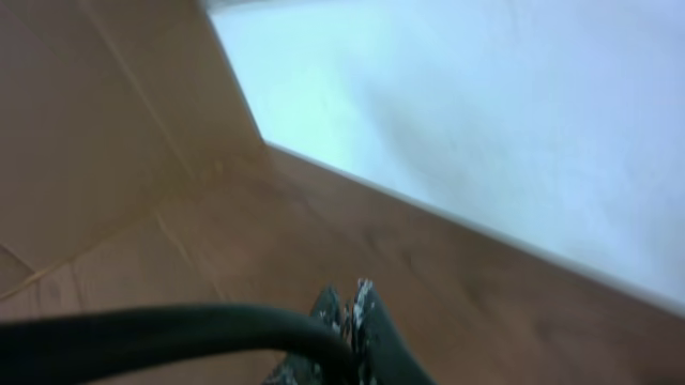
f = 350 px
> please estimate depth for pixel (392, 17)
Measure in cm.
Its depth is about 44.9 cm.
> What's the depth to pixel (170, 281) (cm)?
64.3 cm, roughly.
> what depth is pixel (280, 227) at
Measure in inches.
Its depth is about 26.9 in.
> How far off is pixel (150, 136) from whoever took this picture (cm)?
Maybe 80.6 cm.
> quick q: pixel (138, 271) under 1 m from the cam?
Yes
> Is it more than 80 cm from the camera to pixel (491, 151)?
No
